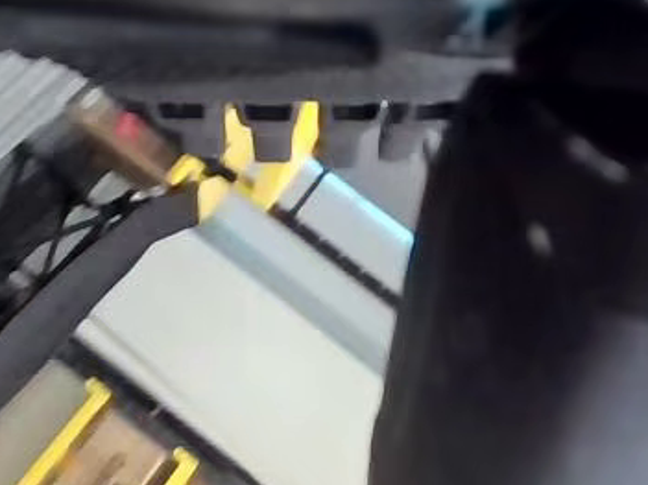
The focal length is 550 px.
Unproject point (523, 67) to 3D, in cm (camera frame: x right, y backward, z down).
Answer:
(1.9, -5.3, -1.7)

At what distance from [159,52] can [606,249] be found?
0.157 feet

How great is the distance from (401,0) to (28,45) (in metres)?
0.039

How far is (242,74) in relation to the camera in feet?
0.220

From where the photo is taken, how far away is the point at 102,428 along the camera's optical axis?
1.794 metres

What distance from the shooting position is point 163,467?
1.768m

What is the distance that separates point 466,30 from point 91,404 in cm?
199.9

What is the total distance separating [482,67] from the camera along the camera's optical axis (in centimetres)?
5.9

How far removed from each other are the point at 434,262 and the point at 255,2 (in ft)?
0.102

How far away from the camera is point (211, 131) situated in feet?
0.365

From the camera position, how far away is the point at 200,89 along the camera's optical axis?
73 mm

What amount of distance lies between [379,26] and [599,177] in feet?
0.083

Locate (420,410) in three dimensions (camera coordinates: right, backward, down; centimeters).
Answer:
(1.0, -5.8, 1.7)

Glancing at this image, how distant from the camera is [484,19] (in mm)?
52

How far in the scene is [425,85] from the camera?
0.069m

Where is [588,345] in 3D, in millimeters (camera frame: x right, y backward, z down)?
(22, -46, 9)

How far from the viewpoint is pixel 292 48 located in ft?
0.193

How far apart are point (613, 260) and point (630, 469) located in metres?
0.018
